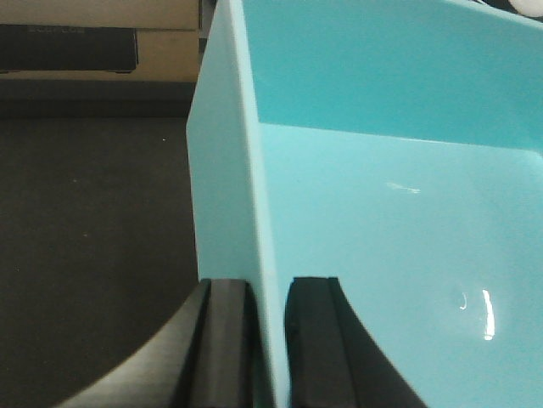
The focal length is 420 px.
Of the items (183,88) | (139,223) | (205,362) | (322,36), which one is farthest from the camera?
(183,88)

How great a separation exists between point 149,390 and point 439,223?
0.23 metres

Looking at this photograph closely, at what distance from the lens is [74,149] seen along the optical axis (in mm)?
758

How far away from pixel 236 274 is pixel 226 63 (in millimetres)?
73

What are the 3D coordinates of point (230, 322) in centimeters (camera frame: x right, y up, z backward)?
(-0.7, -2.9, -9.1)

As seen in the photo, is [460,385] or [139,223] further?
[139,223]

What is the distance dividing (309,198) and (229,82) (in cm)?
10.6

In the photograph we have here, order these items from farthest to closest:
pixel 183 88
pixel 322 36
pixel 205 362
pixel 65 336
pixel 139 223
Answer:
pixel 183 88 > pixel 139 223 > pixel 65 336 > pixel 322 36 > pixel 205 362

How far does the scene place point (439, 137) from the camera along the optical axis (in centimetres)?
28.0

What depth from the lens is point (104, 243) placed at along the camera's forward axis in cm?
60.9

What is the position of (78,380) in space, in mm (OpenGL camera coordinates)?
(-198, -211, -460)

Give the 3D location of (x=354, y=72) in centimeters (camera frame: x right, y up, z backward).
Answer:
(5.1, 6.1, -22.9)

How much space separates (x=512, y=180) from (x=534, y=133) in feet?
0.12

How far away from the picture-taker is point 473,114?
26.8 cm

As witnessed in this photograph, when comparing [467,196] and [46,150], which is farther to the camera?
[46,150]

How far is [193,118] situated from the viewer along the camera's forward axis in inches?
7.95

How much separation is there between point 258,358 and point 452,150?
9.29 inches

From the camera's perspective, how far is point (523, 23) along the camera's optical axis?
225 millimetres

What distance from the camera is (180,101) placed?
31.45 inches

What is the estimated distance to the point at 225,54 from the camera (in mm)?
150

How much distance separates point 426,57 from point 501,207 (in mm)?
116

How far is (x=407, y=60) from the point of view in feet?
0.76

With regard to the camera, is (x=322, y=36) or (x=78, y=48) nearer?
(x=322, y=36)
